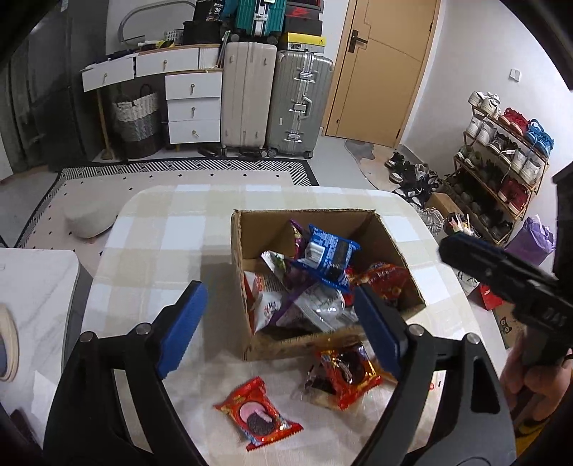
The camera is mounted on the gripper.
Q: Q: distance between the spot at pixel column 359, row 233 and the spot at pixel column 121, row 287? Measure in m. Just the number.
A: 0.424
Q: What distance is there between the spot at pixel column 91, row 229 and the spot at pixel column 287, row 377? Measure in m. Just the number.
A: 1.469
Q: closer to camera: the spot at pixel column 137, row 321 or the spot at pixel column 341, row 141?
A: spot at pixel column 137, row 321
Q: How far does the spot at pixel column 91, row 229 lie from the point of view of this shot? Measure in m. Just the number.
A: 1.026
Q: Now determine: the spot at pixel column 287, row 377 or the spot at pixel column 121, row 287, which is farther from the camera?
A: spot at pixel column 121, row 287
Q: Range to the spot at pixel column 341, row 81? Measure in m. Just the number.
A: 1.950
Q: what depth is the spot at pixel column 359, row 233 at
Measure in m. Just the number.
A: 0.351
Q: What's the straight distance from the spot at pixel column 341, row 81 over to the spot at pixel column 341, row 141? Measure in m. Just the number.
A: 0.761
